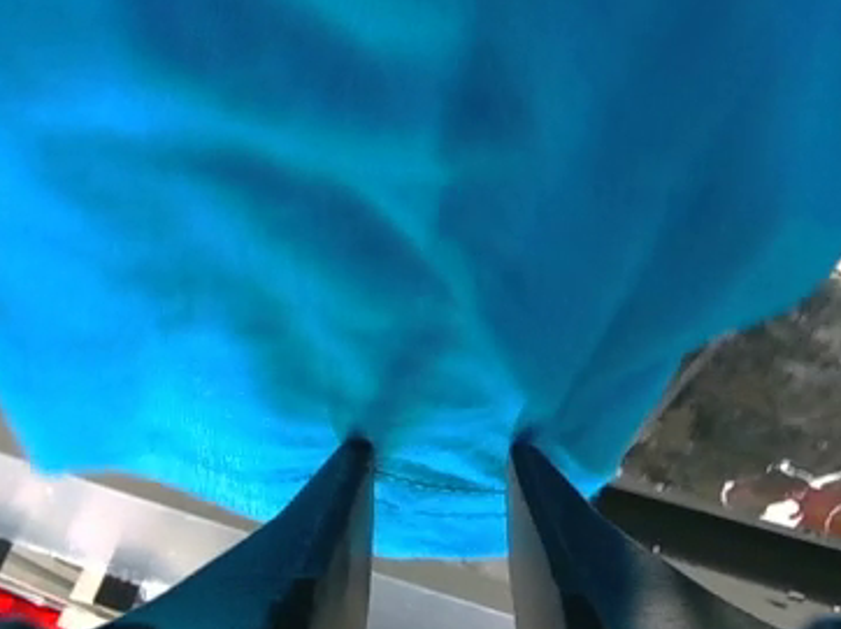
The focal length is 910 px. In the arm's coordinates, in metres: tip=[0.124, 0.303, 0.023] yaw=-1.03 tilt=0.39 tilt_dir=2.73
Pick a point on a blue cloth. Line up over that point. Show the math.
Blue cloth: pixel (282, 114)
Going straight down, the gripper lands at: (437, 462)
Gap right in the image ≈ -0.014 m
Gap up in the image ≈ 0.077 m
Image right, in the arm's axes = (cos(yaw), sin(yaw)) = (cos(-1.03), sin(-1.03)) = (0.515, -0.857)
Image up, in the arm's axes = (-sin(yaw), cos(yaw)) = (0.857, 0.515)
Move = gap right × image right + gap up × image up = -0.014 × (0.515, -0.857) + 0.077 × (0.857, 0.515) = (0.059, 0.052) m
Target = tip + move = (0.124, 0.303) + (0.059, 0.052) = (0.183, 0.355) m
Distance to move = √(0.059² + 0.052²) = 0.079 m
Already lined up (within 0.02 m)? 0.079 ≥ 0.02, so no
